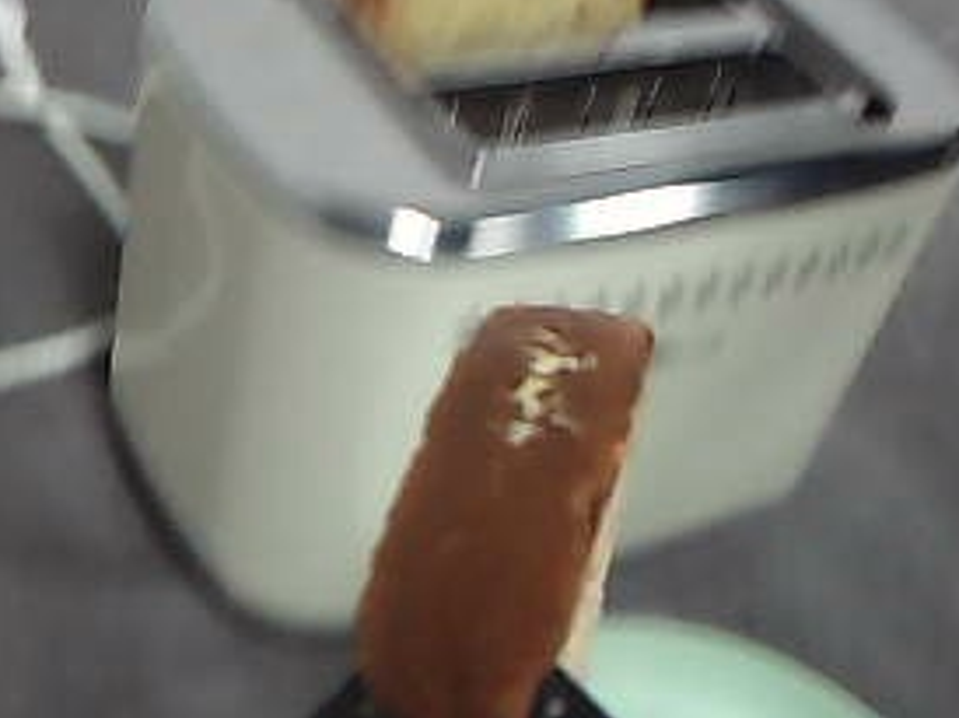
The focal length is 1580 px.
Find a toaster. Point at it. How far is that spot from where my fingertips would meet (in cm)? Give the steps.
Where the fingertips would meet: at (456, 708), depth: about 13.3 cm
Toaster: at (729, 173), depth: about 43.9 cm
Ahead = object depth - fingertip depth = 43.9 - 13.3 = 30.6 cm
Right of the fingertips: about 7.5 cm
Down from the fingertips: about -8.6 cm
Total distance = sqrt(ahead^2 + right^2 + down^2) = sqrt(30.6^2 + 7.5^2 + (-8.6)^2) = 32.7 cm
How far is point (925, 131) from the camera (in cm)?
47.9
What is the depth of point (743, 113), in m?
0.466
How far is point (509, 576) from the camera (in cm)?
11.5
